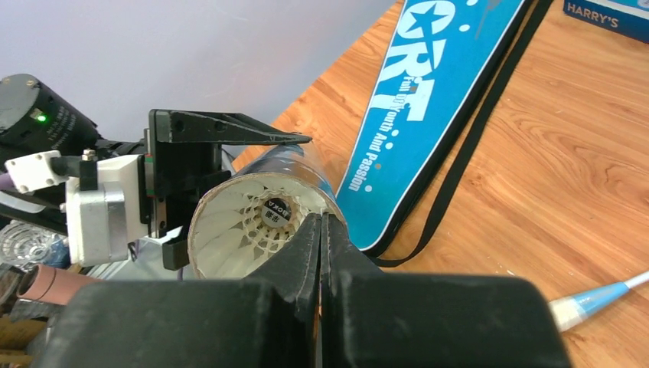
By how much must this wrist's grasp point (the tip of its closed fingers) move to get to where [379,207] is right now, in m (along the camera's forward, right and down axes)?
(0.310, 0.087, 0.017)

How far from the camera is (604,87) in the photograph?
1.313 ft

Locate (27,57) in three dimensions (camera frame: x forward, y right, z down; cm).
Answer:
(50.4, -45.4, -19.2)

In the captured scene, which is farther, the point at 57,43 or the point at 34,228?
the point at 34,228

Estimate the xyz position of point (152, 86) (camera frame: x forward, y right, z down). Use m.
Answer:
(0.610, -0.315, -0.179)

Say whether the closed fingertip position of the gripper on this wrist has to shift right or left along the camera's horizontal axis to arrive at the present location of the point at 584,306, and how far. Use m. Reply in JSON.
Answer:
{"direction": "right", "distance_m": 0.247}

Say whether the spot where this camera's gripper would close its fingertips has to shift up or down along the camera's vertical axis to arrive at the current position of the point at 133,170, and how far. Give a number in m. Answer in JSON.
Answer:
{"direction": "up", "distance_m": 0.026}

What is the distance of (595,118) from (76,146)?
532 mm

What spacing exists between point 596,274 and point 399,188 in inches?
9.00

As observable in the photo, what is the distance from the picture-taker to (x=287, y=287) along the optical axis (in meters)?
0.073

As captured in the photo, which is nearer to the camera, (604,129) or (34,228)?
(604,129)

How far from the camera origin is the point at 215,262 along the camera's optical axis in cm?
14.3

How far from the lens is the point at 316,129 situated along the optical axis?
0.631 metres

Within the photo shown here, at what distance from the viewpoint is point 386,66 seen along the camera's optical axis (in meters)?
0.592

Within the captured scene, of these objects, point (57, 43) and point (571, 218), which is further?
point (57, 43)

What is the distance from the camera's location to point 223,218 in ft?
0.471

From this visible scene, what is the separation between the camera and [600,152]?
0.368 metres

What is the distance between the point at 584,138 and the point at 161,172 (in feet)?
1.486

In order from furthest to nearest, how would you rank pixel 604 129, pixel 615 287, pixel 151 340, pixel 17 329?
pixel 17 329, pixel 604 129, pixel 615 287, pixel 151 340

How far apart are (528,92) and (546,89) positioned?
0.069 feet

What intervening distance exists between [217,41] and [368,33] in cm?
30.8

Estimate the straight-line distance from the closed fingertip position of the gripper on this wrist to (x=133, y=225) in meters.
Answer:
0.130

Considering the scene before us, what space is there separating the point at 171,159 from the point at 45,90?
9.5 centimetres

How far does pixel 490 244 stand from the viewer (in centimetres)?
38.2

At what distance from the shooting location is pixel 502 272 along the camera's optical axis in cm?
36.2

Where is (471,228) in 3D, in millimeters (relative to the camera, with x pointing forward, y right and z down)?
(401, 184, 57)

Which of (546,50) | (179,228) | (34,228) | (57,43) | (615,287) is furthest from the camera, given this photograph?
(34,228)
